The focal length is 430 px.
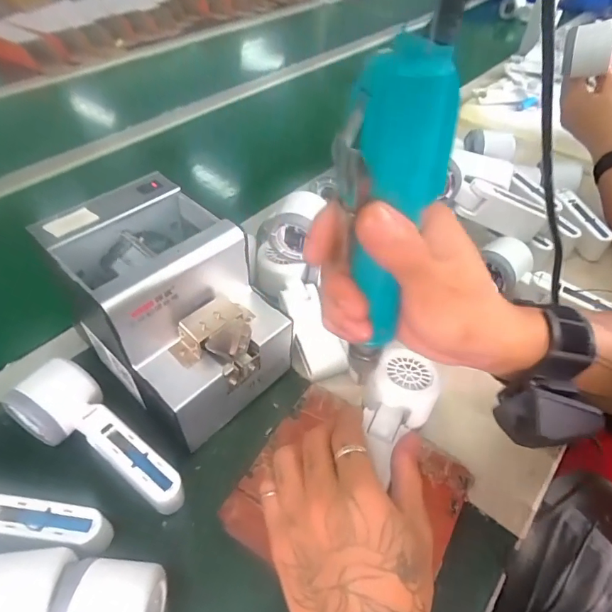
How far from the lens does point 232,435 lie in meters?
0.378

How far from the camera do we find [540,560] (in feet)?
1.465

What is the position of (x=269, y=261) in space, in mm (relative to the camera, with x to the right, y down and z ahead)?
(-39, -47, 453)

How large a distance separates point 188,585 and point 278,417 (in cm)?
14.3

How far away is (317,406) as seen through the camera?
1.169 ft

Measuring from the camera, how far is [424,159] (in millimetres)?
191

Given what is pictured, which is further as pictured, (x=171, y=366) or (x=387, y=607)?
(x=171, y=366)

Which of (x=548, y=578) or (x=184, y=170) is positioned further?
(x=184, y=170)

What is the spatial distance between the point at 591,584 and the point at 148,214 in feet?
1.805

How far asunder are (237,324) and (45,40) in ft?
3.209

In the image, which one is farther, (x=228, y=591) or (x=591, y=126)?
(x=591, y=126)

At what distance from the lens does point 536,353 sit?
10.05 inches

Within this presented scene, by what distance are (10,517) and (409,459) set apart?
0.273 meters

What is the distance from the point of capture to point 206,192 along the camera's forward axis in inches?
38.40

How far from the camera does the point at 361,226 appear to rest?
188mm

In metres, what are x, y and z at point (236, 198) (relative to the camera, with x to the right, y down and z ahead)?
(-0.165, -0.256, 1.024)

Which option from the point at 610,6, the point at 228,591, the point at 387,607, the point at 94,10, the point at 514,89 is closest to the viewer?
the point at 387,607

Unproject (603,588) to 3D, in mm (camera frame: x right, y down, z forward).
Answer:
(294, 279, 425)

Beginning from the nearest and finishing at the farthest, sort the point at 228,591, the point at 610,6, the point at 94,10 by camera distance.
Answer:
1. the point at 228,591
2. the point at 94,10
3. the point at 610,6

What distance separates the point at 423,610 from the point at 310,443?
0.361ft

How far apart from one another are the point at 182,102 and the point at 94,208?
1.154 meters

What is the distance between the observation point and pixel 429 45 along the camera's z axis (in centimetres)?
16.0

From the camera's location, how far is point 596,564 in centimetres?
43.7
